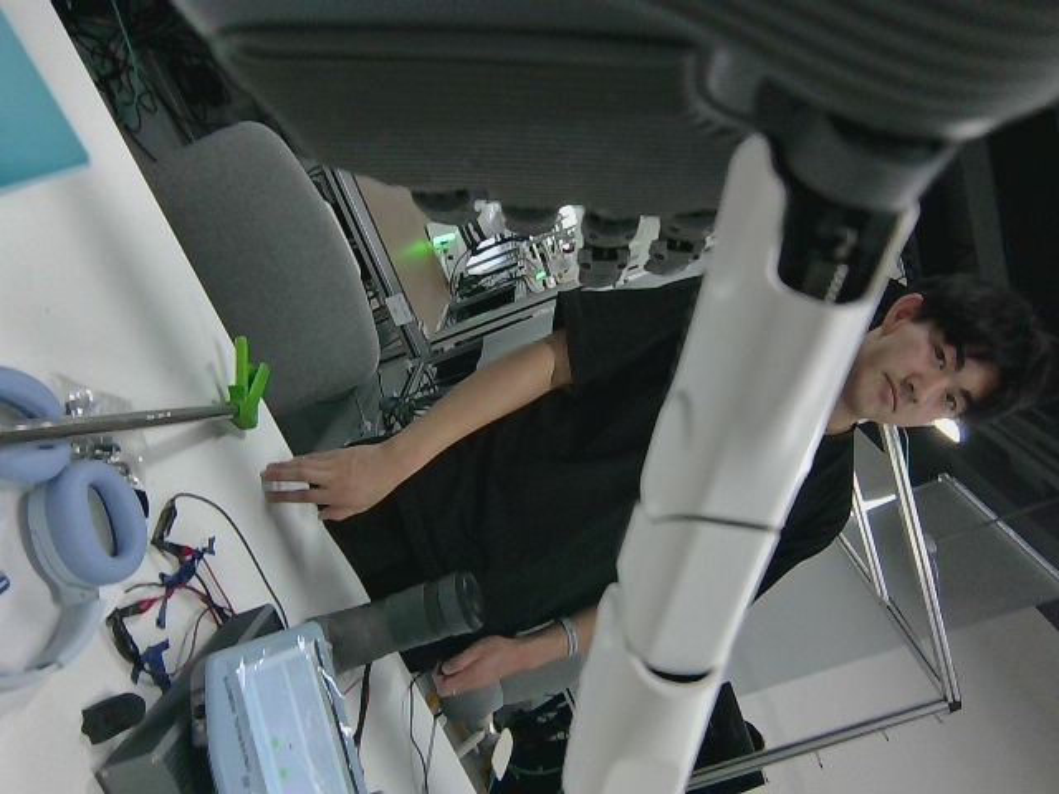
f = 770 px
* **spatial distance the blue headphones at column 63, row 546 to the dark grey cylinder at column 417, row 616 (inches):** 19.5
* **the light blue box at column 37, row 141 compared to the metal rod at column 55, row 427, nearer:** metal rod
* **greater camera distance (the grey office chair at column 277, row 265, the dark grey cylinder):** grey office chair
